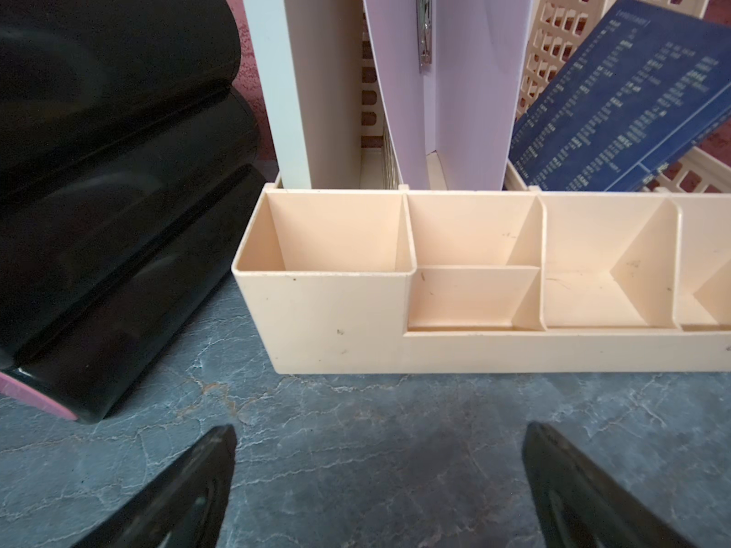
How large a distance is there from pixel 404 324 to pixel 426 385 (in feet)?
0.197

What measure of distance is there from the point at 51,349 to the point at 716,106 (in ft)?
1.161

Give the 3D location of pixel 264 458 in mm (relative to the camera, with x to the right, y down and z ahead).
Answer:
(-56, 96, 175)

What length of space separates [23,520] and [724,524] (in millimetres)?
348

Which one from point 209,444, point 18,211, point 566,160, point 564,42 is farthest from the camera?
point 564,42

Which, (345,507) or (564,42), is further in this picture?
(564,42)

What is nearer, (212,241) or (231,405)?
(231,405)

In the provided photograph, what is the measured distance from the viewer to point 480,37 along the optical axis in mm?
203

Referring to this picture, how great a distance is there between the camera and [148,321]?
195 mm

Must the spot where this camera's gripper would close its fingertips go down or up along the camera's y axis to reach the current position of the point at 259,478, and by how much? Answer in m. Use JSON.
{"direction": "down", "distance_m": 0.053}

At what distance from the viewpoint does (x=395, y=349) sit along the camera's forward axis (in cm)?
18.1

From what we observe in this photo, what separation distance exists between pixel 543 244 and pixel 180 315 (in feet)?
0.778

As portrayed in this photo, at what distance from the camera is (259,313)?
0.158 m

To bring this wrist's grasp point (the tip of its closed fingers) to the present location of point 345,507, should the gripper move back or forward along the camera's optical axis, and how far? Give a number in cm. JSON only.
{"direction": "forward", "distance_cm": 6.3}

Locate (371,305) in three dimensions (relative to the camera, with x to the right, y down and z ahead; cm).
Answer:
(0.3, 1.5, 15.3)

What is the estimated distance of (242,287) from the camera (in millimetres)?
145

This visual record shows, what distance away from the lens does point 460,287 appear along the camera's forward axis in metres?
0.189

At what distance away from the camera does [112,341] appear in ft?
0.580

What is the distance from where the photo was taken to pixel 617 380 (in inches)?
8.01

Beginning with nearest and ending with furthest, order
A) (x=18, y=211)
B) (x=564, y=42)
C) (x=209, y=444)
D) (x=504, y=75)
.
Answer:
(x=209, y=444), (x=18, y=211), (x=504, y=75), (x=564, y=42)

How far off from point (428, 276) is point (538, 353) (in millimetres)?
81

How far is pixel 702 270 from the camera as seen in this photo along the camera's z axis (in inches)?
8.63

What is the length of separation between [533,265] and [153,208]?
0.760ft

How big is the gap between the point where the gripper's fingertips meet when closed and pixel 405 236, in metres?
0.096

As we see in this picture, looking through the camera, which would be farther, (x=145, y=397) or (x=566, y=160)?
(x=566, y=160)

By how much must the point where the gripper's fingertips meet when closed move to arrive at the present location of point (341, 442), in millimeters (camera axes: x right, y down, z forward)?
(-17, 41, 83)

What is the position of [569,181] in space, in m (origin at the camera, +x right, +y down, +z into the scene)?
(0.147, -0.062, 0.215)
